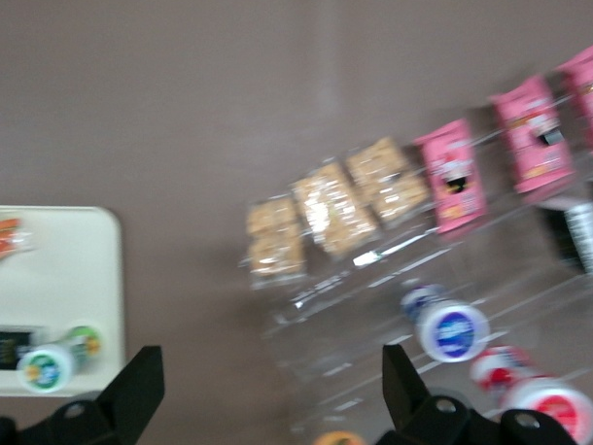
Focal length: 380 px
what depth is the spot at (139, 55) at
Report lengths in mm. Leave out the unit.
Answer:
491
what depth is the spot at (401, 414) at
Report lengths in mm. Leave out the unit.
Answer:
112
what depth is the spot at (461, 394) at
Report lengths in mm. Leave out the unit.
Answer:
521
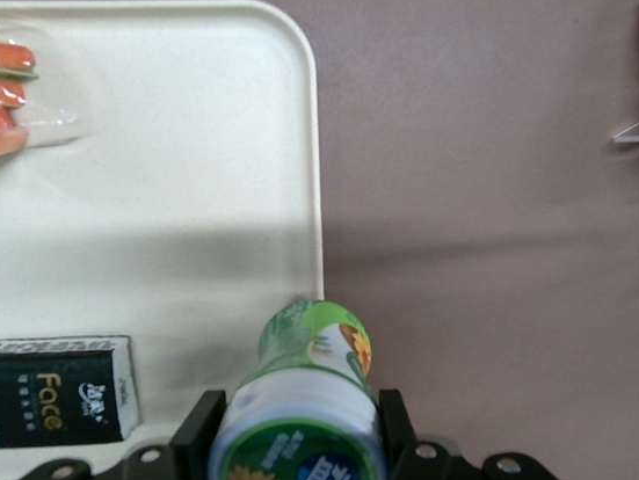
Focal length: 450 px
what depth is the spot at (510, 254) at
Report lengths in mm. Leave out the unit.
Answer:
256
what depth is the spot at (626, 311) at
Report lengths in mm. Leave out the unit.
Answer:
265
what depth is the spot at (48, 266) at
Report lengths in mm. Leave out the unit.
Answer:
246
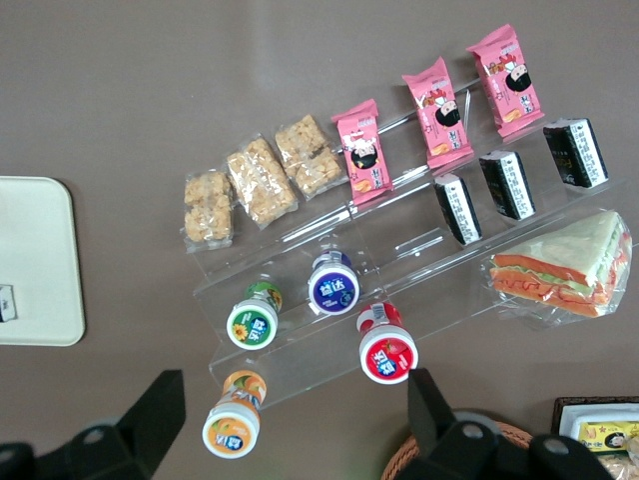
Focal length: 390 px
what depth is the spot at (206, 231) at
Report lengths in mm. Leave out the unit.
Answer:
519
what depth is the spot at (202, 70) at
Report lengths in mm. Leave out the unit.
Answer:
530
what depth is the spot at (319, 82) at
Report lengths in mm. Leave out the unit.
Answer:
531
